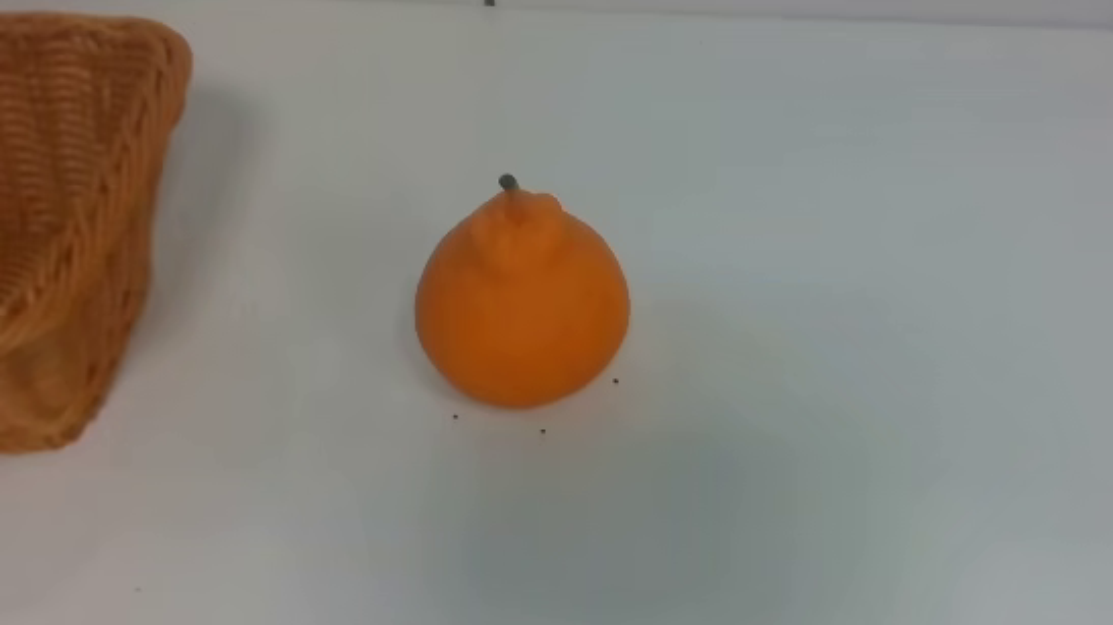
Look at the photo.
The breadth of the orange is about 7.7 cm.
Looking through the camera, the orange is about 44.5 cm away.
